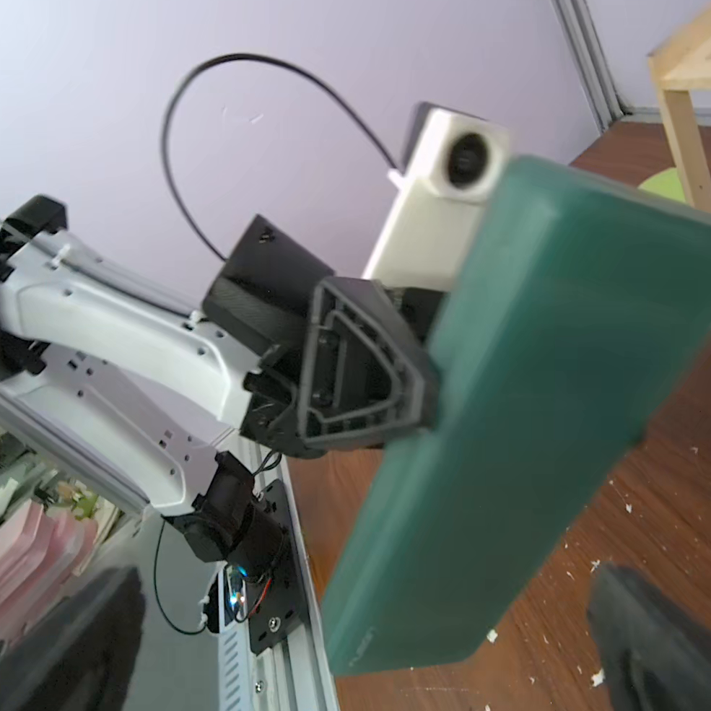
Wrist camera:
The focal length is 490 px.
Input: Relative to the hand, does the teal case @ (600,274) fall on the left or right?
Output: right
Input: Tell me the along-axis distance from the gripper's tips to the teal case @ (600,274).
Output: 5.2 centimetres
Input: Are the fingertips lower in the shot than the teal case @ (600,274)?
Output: yes
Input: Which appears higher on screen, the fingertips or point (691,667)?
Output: the fingertips
